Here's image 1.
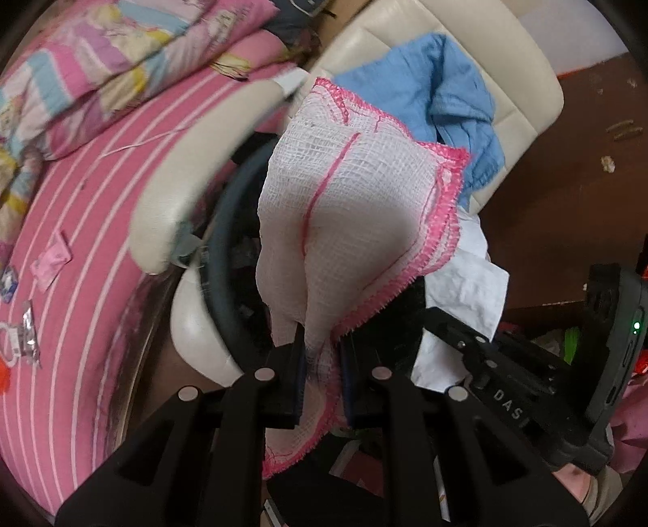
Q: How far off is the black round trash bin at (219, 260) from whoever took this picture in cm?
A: 15.8
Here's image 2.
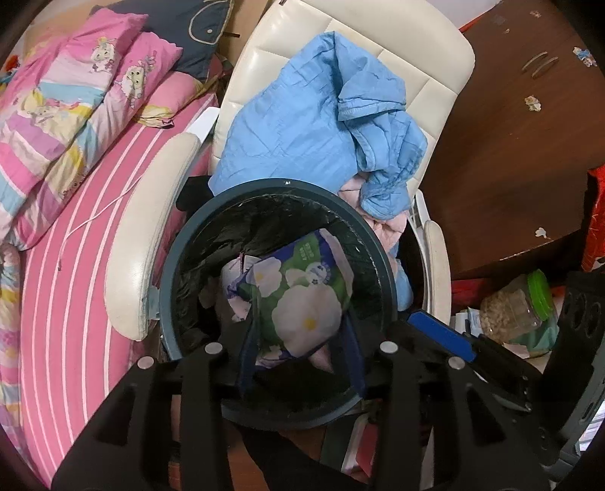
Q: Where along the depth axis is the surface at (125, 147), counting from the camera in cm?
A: 45.3
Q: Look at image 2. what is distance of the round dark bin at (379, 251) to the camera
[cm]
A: 28.8
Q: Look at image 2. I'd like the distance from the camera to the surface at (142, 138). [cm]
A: 47.7
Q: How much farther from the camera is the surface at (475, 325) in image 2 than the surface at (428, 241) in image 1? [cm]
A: 31.7
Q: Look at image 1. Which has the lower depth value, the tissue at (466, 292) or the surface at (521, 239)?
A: tissue at (466, 292)
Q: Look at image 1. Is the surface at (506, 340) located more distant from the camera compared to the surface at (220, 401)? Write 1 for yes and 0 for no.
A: 1
